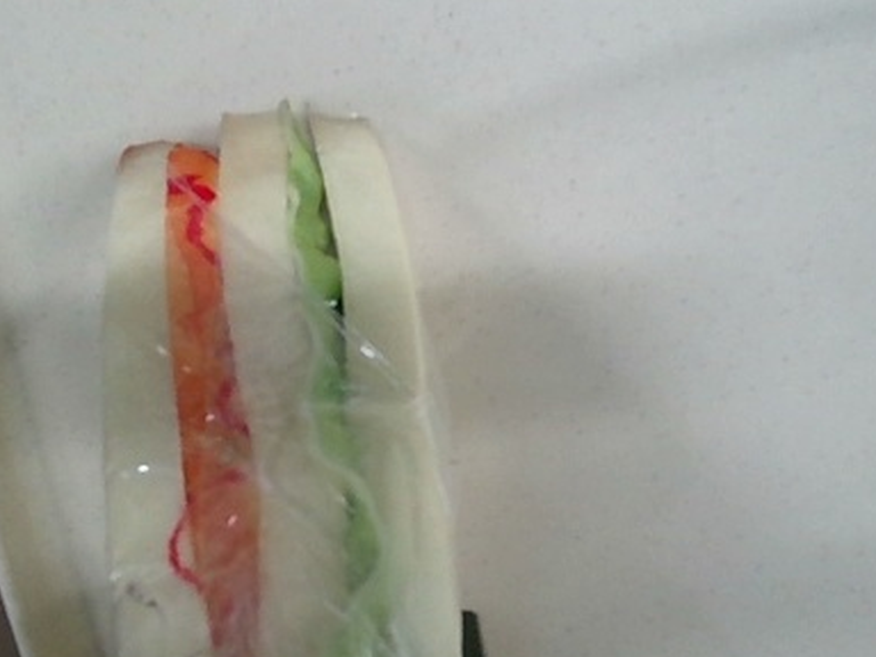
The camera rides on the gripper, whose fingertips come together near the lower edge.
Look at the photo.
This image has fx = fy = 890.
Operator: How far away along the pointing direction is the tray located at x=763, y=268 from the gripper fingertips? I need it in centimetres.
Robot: 0.7 centimeters
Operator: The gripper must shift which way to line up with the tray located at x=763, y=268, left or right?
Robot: right
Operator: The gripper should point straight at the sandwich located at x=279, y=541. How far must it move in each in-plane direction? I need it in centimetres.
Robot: left: 0.4 centimeters, up: 3.9 centimeters
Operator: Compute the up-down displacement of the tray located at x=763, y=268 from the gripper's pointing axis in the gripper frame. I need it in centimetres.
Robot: up: 7.1 centimeters
